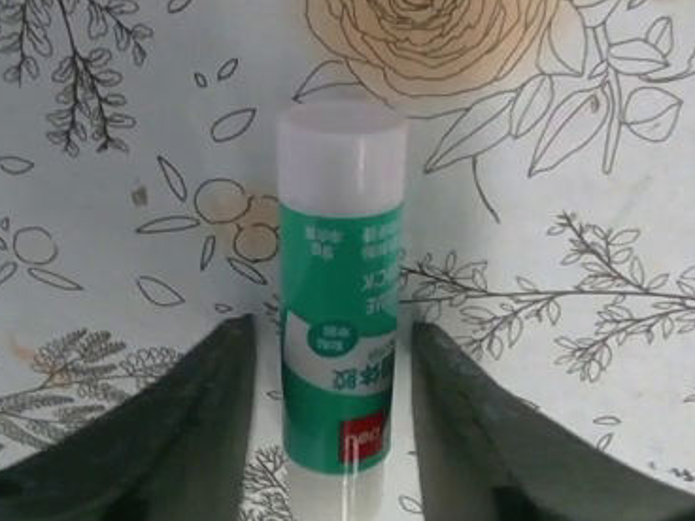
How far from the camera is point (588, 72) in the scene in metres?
0.13

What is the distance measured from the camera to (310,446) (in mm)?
142

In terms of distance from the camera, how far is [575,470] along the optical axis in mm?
79

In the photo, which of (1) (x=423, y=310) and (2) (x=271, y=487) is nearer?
(1) (x=423, y=310)

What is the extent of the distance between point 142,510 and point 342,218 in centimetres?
6.1

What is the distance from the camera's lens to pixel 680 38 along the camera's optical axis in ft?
0.41

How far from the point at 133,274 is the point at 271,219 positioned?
0.03 meters

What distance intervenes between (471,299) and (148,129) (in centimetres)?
6.4

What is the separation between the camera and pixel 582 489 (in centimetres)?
7.3

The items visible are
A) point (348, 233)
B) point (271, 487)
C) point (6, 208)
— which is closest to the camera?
point (348, 233)

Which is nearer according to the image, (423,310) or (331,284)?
(331,284)

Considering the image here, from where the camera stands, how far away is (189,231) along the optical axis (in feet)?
0.48

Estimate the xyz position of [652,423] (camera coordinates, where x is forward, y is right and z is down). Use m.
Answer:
(0.159, 0.059, 0.032)

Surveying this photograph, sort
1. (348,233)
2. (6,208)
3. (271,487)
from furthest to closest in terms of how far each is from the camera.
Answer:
(271,487) > (6,208) > (348,233)

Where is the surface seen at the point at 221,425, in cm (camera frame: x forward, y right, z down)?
(11.0, -1.7, 2.2)

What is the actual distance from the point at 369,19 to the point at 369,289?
42 mm

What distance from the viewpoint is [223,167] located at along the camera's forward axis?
5.48 inches

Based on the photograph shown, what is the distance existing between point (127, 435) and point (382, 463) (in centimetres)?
6.9

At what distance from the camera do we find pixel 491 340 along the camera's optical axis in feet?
0.50

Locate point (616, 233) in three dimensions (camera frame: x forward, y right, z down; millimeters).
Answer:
(140, 46, -5)

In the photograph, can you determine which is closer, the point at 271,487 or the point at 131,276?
the point at 131,276

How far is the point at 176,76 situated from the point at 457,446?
7.7 cm

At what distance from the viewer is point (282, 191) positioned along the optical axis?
0.12 metres
